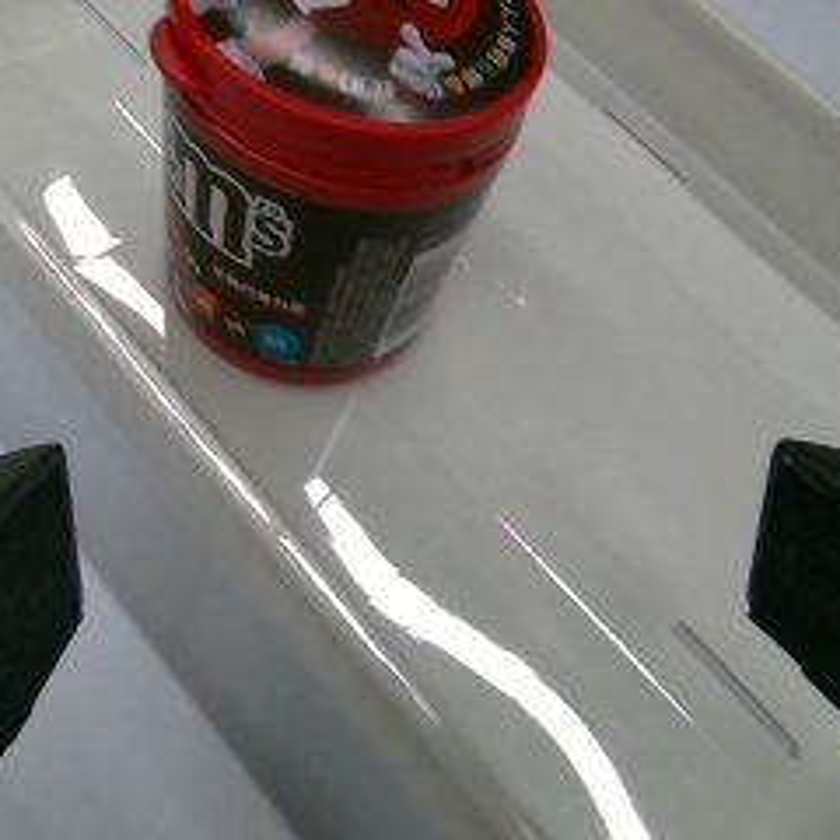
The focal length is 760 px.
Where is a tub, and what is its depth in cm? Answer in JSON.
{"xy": [341, 173], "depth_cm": 11.6}
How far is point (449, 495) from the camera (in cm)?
17.1
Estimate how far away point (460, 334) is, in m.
0.191
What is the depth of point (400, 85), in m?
0.113
